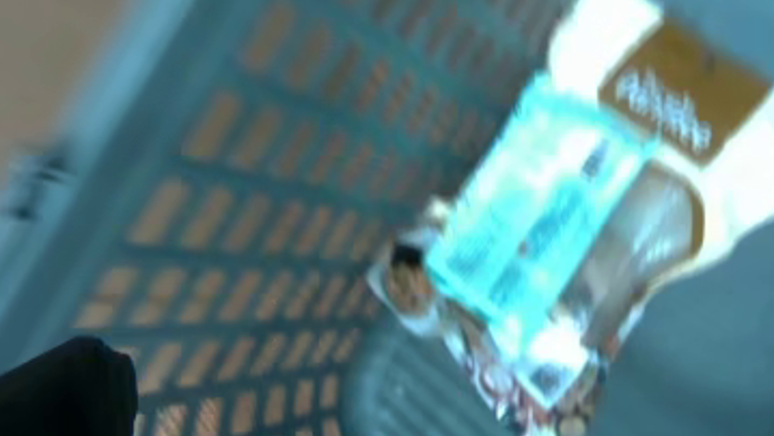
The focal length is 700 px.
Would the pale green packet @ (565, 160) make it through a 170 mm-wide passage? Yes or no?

Yes.

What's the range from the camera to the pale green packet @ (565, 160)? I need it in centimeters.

35.1

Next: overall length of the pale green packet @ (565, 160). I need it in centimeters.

11.9

